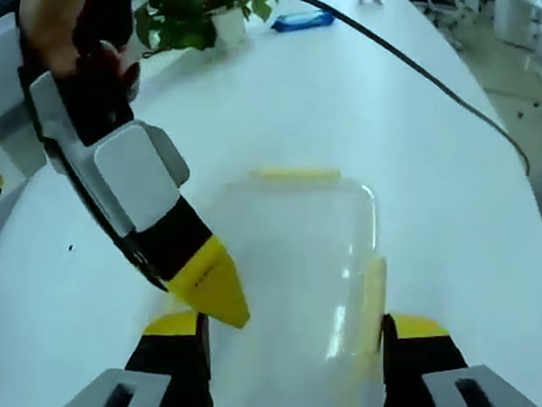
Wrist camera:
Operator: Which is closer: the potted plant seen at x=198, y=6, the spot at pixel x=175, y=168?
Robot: The spot at pixel x=175, y=168
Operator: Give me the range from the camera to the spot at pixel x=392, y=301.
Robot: Around 169 millimetres
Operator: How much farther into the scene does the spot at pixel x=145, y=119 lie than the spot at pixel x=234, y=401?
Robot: Around 320 millimetres
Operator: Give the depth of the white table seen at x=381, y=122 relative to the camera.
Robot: Around 281 millimetres
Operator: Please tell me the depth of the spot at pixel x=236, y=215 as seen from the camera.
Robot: Around 257 millimetres
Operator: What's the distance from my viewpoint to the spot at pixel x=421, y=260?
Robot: Around 178 millimetres
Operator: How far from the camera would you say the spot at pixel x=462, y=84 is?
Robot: Around 290 millimetres
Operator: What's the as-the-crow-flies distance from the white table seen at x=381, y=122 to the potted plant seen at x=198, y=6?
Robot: Around 464 millimetres
